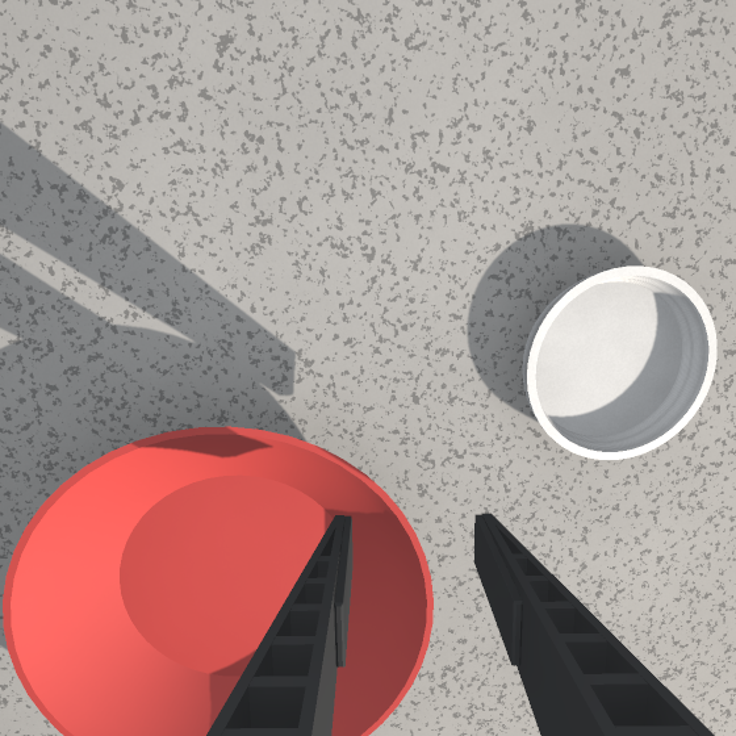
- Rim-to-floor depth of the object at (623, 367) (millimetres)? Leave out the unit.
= 9
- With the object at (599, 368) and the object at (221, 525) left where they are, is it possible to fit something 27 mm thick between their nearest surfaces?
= yes
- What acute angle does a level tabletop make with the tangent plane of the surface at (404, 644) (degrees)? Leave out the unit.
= 47
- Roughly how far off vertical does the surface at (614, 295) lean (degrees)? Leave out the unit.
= 90
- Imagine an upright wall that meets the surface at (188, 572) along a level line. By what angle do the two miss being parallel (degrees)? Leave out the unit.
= 90
